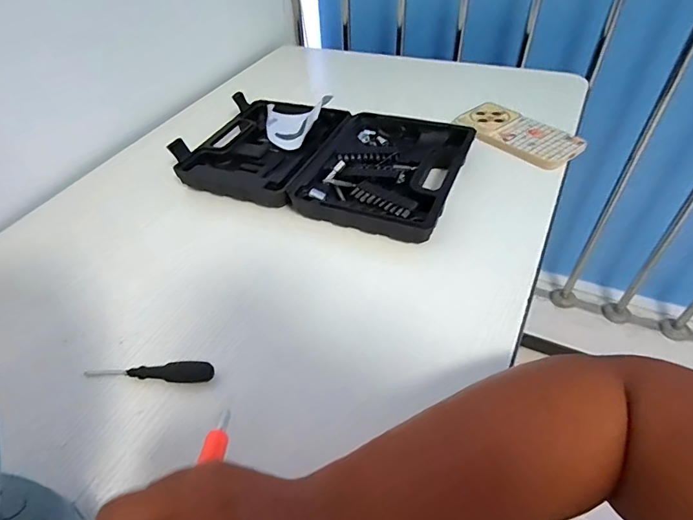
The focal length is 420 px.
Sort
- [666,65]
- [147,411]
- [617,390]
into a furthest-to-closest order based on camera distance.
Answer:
[666,65] > [147,411] > [617,390]

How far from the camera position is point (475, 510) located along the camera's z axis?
22.8cm

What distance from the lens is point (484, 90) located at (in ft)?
2.70

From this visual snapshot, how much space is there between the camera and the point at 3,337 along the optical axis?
36.1 cm

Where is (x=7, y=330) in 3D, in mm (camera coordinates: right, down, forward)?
(-313, 65, 367)

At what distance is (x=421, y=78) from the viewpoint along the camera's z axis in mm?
888

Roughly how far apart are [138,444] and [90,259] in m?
0.23

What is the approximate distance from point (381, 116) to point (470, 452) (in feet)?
1.55

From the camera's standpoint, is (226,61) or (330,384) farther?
(226,61)

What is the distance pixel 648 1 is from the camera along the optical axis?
0.74 meters

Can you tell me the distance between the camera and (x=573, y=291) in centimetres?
120.6

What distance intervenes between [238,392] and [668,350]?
1.16 metres

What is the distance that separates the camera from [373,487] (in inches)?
8.34

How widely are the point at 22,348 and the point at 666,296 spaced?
1337 mm

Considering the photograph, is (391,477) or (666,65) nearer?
(391,477)

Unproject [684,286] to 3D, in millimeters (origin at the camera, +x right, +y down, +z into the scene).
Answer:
(817, 65, 1086)

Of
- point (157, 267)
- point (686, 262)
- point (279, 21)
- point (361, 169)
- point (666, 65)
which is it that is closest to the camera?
point (157, 267)

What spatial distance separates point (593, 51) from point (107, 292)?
0.89 metres

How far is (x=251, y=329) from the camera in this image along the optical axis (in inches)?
15.29

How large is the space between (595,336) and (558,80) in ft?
2.31

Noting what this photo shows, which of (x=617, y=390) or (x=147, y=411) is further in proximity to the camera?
(x=147, y=411)

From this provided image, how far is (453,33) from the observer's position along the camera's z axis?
86.4 centimetres

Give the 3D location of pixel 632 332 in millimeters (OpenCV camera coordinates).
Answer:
(719, 184, 1121)
